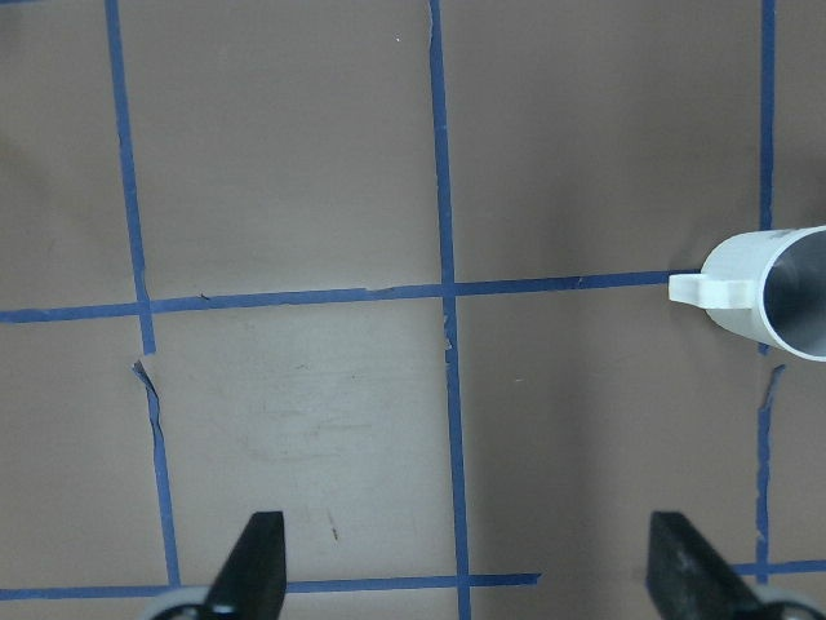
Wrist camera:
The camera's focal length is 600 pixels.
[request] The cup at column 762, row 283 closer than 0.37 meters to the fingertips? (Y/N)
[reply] Y
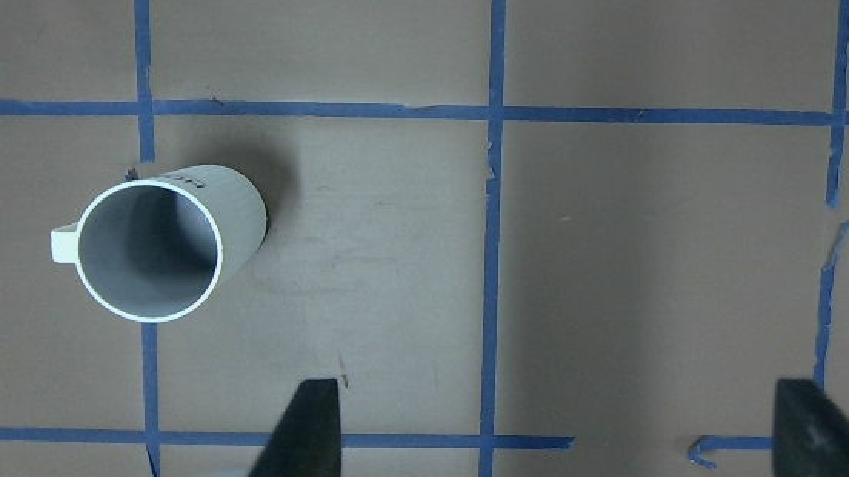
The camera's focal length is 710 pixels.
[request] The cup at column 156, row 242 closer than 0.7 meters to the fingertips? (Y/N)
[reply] Y
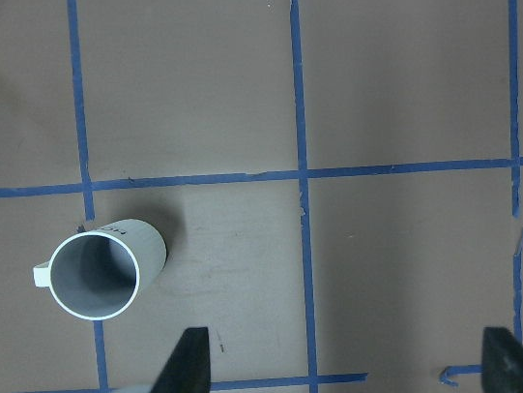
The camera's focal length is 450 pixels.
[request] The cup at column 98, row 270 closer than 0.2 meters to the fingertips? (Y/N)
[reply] N
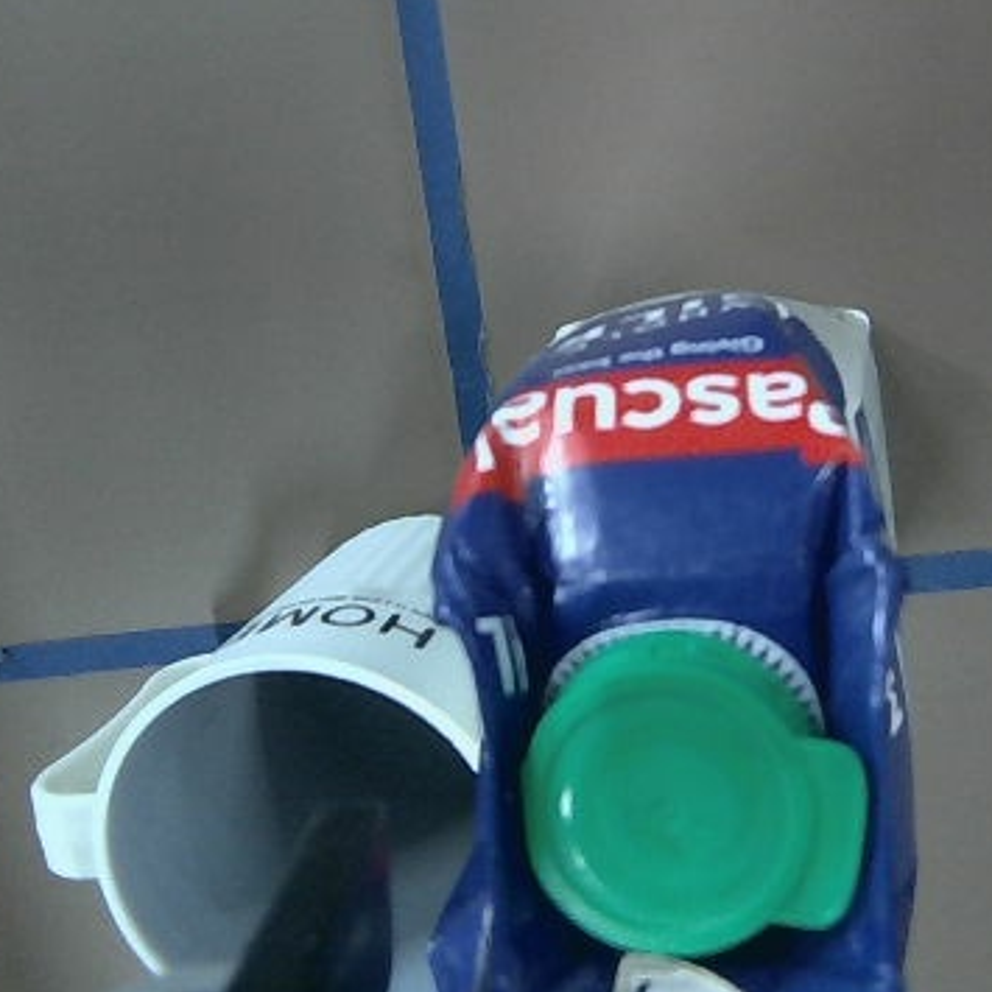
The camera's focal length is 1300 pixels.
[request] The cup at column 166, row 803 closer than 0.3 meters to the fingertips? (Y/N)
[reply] Y
